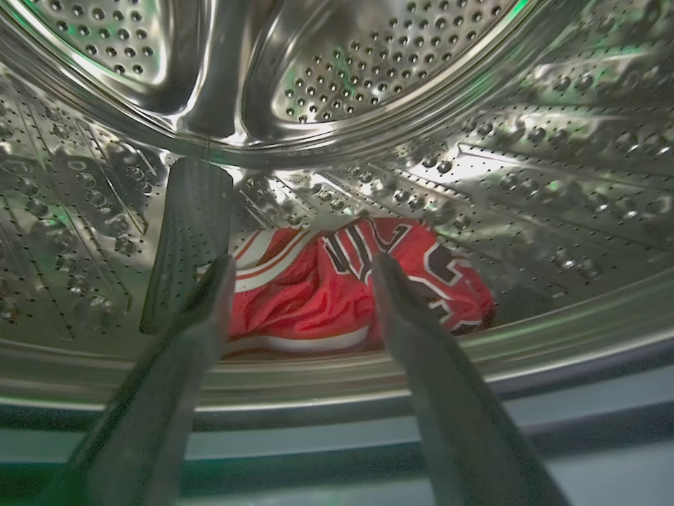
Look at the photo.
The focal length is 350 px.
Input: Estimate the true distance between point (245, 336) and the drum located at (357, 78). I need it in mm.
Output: Approximately 286mm.
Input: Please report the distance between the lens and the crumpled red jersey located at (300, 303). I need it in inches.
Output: I'd say 8.2in.
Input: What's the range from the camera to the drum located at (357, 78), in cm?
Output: Roughly 35.2cm from the viewpoint.
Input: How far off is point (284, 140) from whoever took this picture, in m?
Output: It's 0.386m away.
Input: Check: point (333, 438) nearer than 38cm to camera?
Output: yes
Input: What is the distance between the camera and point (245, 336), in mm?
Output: I'd estimate 195mm.
